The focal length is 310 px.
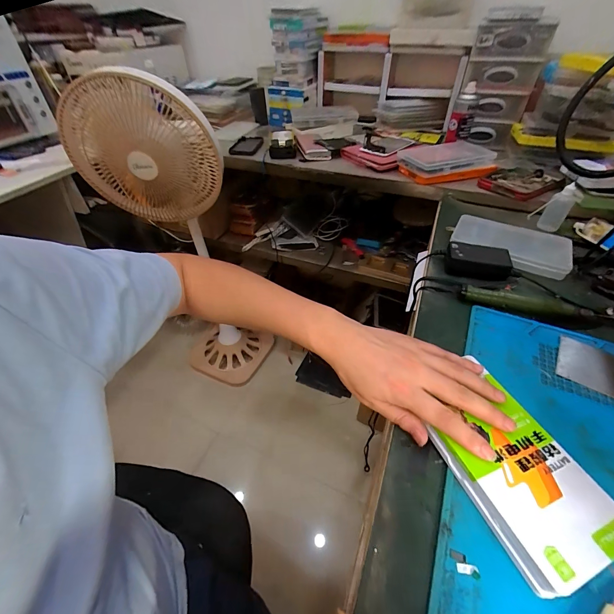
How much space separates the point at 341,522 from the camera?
0.843m

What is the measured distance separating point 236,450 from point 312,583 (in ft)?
1.390

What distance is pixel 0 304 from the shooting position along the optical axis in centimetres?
19.6

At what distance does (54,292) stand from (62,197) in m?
0.869

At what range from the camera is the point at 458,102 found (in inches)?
26.48

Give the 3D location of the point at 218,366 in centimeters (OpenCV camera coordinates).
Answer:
(-34.9, 23.6, 121.5)

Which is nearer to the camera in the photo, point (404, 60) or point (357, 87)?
point (404, 60)

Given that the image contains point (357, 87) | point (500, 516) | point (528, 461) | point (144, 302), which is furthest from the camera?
point (357, 87)

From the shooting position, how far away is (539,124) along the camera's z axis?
2.203 ft

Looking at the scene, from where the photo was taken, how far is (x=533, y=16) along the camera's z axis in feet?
1.984

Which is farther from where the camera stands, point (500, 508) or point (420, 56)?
point (420, 56)

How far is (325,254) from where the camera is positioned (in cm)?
93.6

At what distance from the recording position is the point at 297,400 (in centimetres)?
116.3

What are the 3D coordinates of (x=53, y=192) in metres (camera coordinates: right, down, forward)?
(-0.710, -0.321, 0.861)

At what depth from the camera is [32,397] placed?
0.207m

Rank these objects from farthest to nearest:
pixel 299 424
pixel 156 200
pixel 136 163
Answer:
pixel 299 424 → pixel 156 200 → pixel 136 163

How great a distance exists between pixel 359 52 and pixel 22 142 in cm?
102.1

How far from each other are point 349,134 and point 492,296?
0.635m

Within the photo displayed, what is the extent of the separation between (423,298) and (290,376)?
2.811 ft

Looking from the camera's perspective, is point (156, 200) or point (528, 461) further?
point (156, 200)

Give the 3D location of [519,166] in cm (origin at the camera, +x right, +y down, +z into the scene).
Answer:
(46.1, -30.4, 66.7)

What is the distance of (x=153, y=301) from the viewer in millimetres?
325

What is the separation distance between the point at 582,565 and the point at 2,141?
1.448 meters
